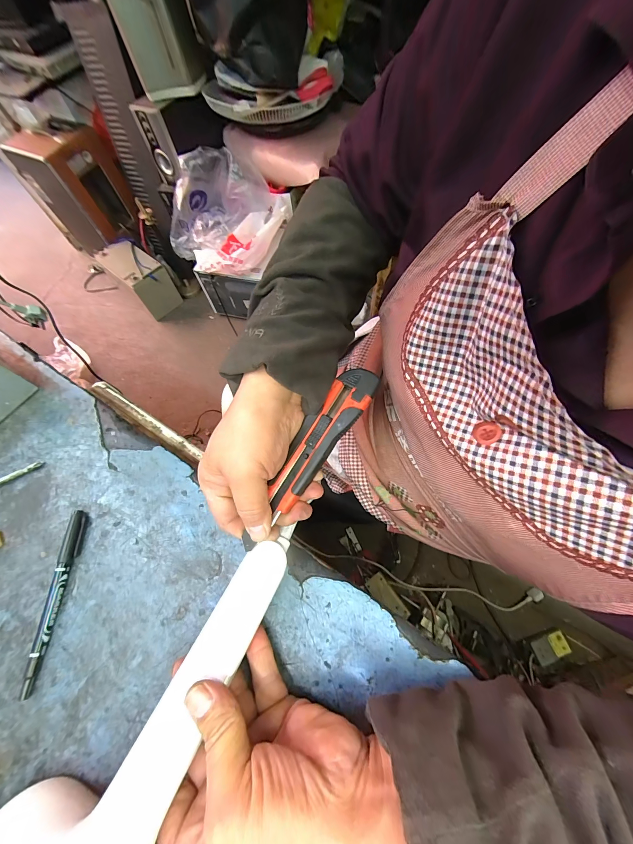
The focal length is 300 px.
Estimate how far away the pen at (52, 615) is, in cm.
25.7
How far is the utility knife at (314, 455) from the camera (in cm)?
26.1
